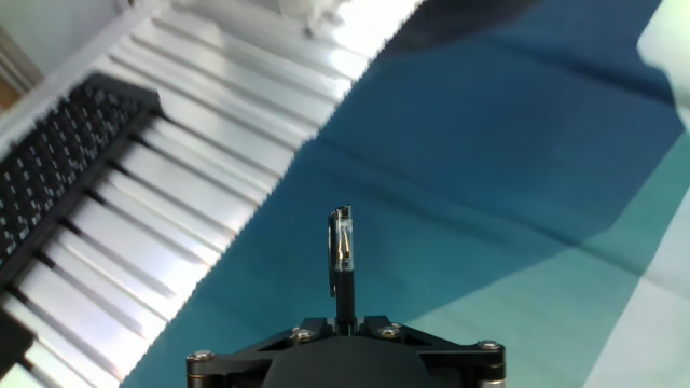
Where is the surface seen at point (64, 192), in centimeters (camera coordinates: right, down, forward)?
(-30.4, -0.9, 52.1)

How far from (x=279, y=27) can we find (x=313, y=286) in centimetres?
38.0

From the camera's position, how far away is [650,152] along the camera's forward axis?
1.666 feet

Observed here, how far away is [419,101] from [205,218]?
0.909 ft

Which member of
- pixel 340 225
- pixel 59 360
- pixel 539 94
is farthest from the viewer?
pixel 539 94

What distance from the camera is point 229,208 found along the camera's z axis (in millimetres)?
516

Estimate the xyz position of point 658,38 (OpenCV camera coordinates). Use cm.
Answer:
(37.8, -19.9, 59.6)

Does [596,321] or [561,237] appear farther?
[561,237]

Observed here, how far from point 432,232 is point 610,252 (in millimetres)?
163

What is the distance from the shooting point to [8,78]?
69.8 cm

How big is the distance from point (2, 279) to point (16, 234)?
0.049 metres

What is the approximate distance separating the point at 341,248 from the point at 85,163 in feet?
1.548

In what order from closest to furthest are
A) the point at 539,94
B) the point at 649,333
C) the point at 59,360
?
the point at 649,333 → the point at 59,360 → the point at 539,94

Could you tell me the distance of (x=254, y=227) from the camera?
1.646 ft

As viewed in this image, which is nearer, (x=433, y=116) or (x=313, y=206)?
(x=313, y=206)

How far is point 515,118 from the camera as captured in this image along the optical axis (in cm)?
54.8

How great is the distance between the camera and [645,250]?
0.453 meters

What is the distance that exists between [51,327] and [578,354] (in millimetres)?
480

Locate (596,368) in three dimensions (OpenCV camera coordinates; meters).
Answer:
(0.206, 0.139, 0.406)

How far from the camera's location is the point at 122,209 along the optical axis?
0.528m

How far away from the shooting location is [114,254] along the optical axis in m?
0.501

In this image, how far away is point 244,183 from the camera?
0.532m
